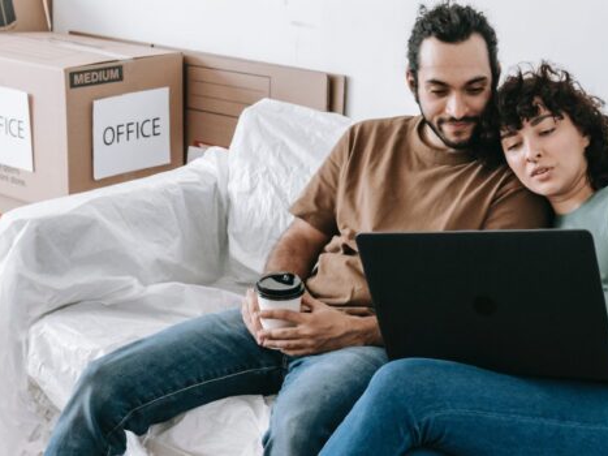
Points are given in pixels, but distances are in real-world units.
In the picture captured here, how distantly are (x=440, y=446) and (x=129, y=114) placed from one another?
4.98 feet

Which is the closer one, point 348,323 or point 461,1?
point 348,323

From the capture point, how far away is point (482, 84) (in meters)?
1.87

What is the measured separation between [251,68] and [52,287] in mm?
847

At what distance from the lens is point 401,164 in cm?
197

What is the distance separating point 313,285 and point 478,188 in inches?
13.0

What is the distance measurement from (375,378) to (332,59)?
1232 millimetres

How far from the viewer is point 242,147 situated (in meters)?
2.39

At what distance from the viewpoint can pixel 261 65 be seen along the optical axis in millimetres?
2733

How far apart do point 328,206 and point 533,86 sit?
1.55ft

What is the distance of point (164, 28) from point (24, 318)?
1093 mm

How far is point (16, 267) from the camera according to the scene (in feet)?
6.84

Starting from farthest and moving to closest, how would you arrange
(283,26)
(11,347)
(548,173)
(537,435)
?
(283,26) → (11,347) → (548,173) → (537,435)

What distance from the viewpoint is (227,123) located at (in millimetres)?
2849

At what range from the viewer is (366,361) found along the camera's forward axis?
1.75 m

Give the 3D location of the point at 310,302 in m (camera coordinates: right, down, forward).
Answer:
(0.01, 0.11, 1.88)

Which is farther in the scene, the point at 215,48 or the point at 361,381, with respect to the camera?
the point at 215,48

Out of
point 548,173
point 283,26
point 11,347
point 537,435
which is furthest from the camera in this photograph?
point 283,26

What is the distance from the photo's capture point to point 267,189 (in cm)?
230

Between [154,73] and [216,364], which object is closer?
[216,364]

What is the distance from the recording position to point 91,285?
2160mm

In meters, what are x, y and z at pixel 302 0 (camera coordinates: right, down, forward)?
(0.00, -0.49, 2.65)

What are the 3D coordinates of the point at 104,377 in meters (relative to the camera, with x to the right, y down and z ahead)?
(-0.29, 0.22, 1.81)
